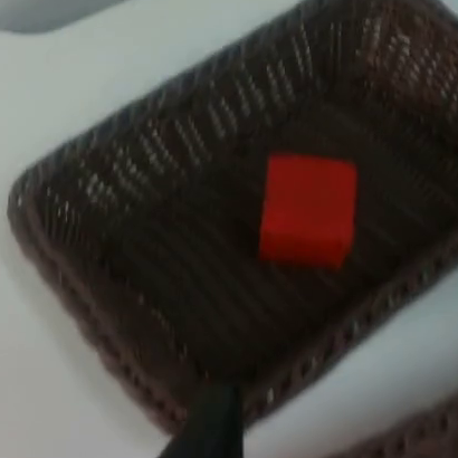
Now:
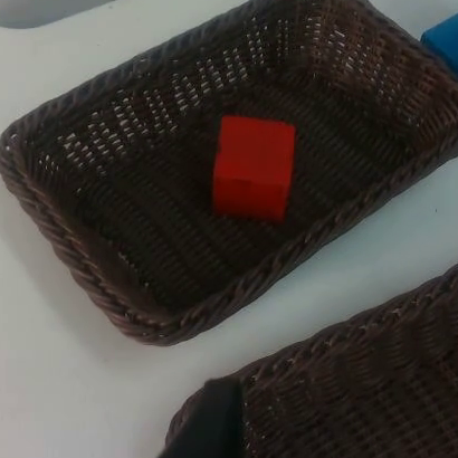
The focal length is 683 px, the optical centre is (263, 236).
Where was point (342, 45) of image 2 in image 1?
[406, 50]
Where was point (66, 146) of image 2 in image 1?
[88, 190]
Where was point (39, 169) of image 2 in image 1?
[58, 223]
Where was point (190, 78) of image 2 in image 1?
[228, 101]
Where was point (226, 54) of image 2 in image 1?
[269, 70]
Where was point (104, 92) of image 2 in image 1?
[129, 128]
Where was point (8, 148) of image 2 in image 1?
[21, 202]
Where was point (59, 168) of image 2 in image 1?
[81, 215]
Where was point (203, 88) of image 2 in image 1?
[244, 110]
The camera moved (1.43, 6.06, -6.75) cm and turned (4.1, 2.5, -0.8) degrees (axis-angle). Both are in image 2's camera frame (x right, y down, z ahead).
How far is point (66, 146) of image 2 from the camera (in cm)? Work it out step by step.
In image 1: (88, 190)
Lens distortion: small
Without the rotation = (88, 190) rotated by (-4.1, -2.5, 0.8) degrees = (57, 236)
Shift in y = 236 − 146 = 90 px
Pixels from centre = 236 − 236 = 0 px
Depth = (focal length × move down − pixels from centre × move ahead) ÷ shift = (683 × 6.06 − 0 × (-6.75)) ÷ 90 = (4138.98 − 0) ÷ 90 = 4138.98 ÷ 90 = 46.0 cm
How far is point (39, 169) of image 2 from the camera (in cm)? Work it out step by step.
In image 1: (58, 223)
Lens distortion: small
Without the rotation = (58, 223) rotated by (-4.1, -2.5, 0.8) degrees = (25, 269)
Shift in y = 269 − 169 = 100 px
Pixels from centre = 269 − 236 = 33 px
Depth = (focal length × move down − pixels from centre × move ahead) ÷ shift = (683 × 6.06 − 33 × (-6.75)) ÷ 100 = (4138.98 − (-222.75)) ÷ 100 = 4361.73 ÷ 100 = 43.6 cm
